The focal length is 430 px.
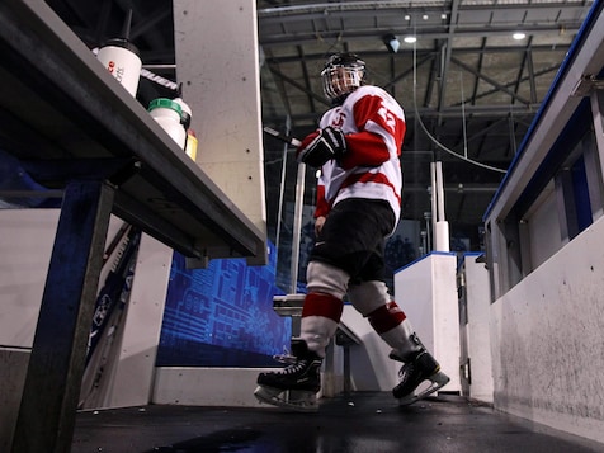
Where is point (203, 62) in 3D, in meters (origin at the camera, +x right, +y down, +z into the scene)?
(-0.26, -0.45, 1.21)

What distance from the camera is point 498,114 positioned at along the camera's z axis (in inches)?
193

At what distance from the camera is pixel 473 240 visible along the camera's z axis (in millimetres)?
7727

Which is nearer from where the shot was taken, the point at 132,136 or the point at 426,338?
the point at 132,136

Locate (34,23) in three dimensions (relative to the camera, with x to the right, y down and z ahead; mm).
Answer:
(-266, -204, 462)

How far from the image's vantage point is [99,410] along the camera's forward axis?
5.10 ft

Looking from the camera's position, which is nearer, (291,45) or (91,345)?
(91,345)

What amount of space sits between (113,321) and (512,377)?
5.93ft

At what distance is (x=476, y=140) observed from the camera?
598cm

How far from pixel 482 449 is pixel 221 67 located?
1072mm

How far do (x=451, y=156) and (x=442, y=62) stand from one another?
6.99 ft

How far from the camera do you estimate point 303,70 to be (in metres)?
4.67

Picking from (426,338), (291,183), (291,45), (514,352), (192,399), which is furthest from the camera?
(291,183)

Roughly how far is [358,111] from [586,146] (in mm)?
700

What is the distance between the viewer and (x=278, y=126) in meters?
5.47

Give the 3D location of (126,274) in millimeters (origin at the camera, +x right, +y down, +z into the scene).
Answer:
(-882, 244, 2282)

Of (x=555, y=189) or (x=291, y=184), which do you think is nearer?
(x=555, y=189)

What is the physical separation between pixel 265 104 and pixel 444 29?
2.21 metres

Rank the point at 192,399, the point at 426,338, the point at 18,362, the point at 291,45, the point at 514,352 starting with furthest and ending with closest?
1. the point at 291,45
2. the point at 426,338
3. the point at 192,399
4. the point at 514,352
5. the point at 18,362

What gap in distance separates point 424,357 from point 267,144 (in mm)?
4410

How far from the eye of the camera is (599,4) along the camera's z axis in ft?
2.89

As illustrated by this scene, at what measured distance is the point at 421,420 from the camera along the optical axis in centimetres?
121

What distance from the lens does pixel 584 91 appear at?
0.98m
